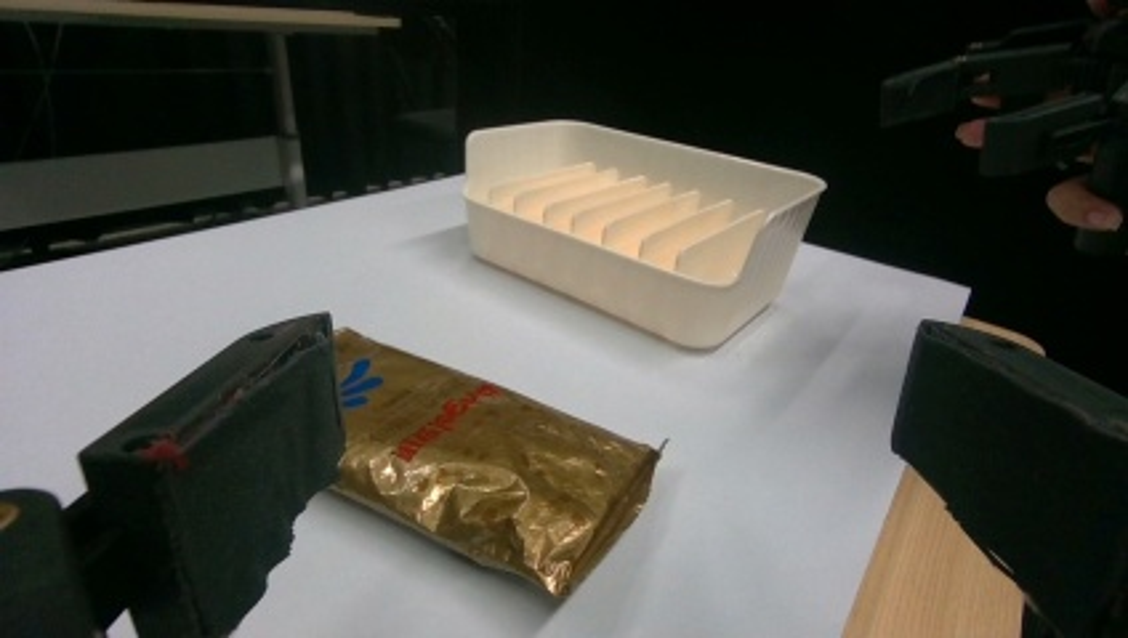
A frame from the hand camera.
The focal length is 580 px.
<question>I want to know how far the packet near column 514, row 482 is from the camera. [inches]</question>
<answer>Estimated at 8.5 in.</answer>
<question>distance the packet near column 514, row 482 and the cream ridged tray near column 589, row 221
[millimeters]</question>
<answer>Roughly 212 mm in a straight line.</answer>
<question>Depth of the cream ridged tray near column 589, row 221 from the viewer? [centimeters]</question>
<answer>It's about 38.2 cm away.</answer>
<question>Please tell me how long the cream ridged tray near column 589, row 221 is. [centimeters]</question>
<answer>Approximately 24.1 cm.</answer>
